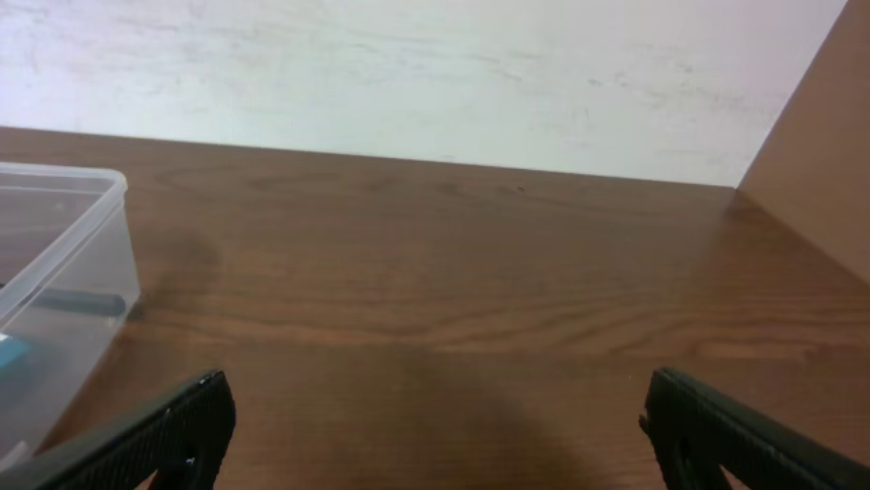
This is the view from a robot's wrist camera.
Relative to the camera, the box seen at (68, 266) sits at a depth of 23.6 centimeters.
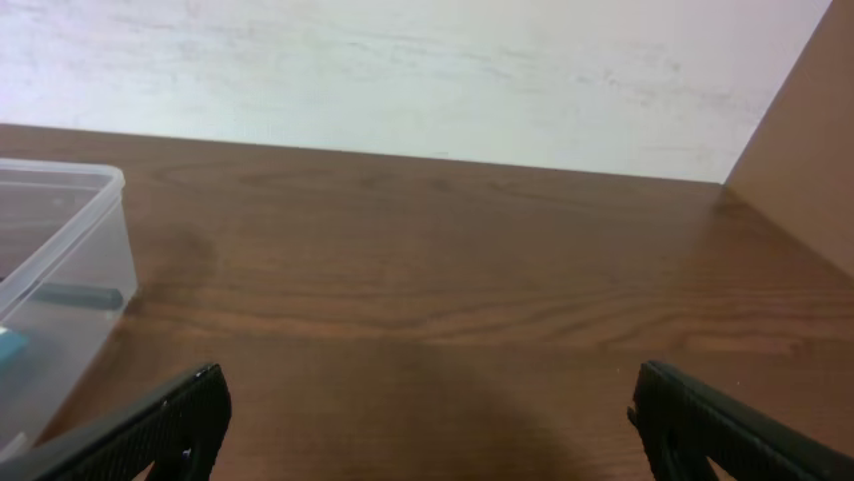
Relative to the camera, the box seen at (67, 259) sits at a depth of 23.7 centimeters.
